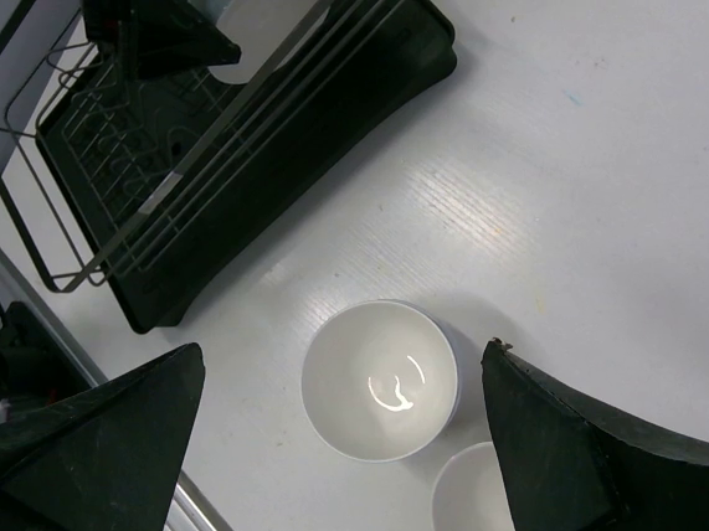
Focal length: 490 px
To line up with the bowl at (x=379, y=383), the gripper must shift right.
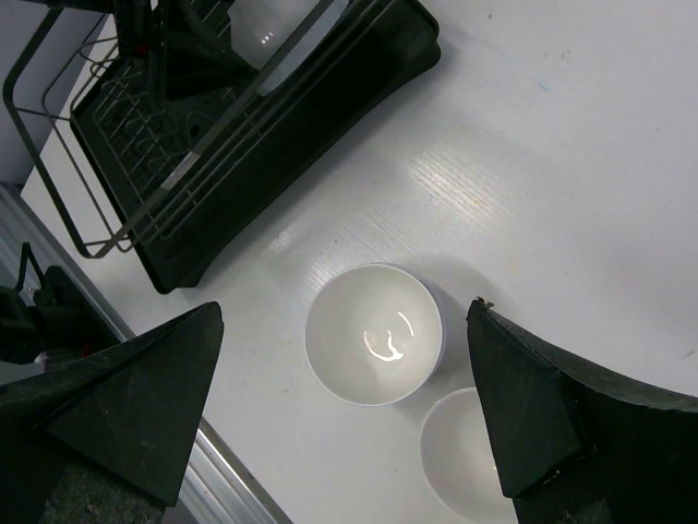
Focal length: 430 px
To line up with the bowl at (x=374, y=328), the gripper must shift right.
